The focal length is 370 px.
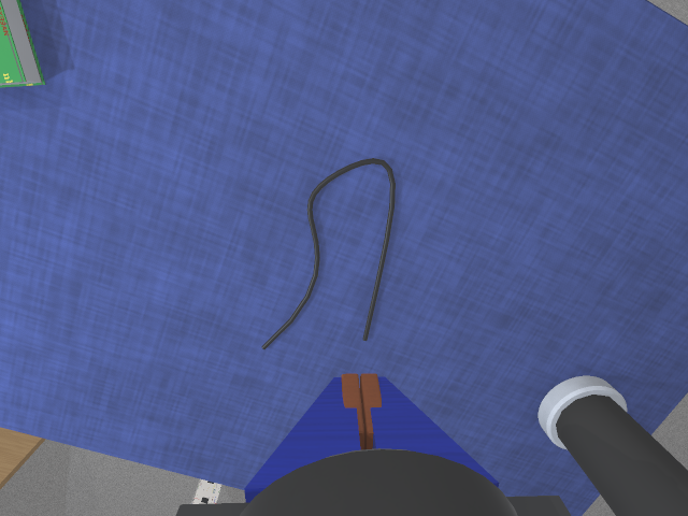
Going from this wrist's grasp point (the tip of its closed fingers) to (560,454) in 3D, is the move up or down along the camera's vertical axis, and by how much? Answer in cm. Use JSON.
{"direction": "down", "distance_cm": 18.6}

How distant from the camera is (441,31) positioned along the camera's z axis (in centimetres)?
29.1

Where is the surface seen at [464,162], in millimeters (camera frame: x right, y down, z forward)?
(107, -84, 325)

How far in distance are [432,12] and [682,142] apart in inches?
9.94

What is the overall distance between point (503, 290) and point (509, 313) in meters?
0.027

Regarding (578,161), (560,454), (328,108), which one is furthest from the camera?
(560,454)

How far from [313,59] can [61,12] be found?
18.9cm

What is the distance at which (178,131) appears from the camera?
0.306 meters

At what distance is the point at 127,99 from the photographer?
0.971 ft

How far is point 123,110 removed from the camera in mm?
298

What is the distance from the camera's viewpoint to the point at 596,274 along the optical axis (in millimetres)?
368

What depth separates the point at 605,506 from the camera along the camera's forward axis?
6.031 feet

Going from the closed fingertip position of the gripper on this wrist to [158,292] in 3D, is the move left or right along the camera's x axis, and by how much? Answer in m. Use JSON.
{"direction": "left", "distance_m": 0.183}

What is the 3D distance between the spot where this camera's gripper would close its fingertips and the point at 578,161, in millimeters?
311

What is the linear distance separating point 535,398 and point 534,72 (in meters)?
0.336

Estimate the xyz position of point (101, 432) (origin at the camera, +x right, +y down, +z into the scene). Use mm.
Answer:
(-265, 191, 403)

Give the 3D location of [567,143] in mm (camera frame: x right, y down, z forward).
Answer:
(197, -101, 324)

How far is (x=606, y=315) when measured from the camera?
0.384m

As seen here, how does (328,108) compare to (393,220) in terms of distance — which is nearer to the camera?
(328,108)

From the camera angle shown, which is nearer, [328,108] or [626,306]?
[328,108]

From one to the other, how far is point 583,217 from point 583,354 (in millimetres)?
155

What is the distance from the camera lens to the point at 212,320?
1.195 feet

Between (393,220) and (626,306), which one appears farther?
(626,306)

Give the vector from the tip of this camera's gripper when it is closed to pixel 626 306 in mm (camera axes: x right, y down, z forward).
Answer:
(287, -1, 241)

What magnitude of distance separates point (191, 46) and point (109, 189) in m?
0.139

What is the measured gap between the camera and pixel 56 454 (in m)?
1.568

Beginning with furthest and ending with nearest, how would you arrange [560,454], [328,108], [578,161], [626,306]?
[560,454] → [626,306] → [578,161] → [328,108]
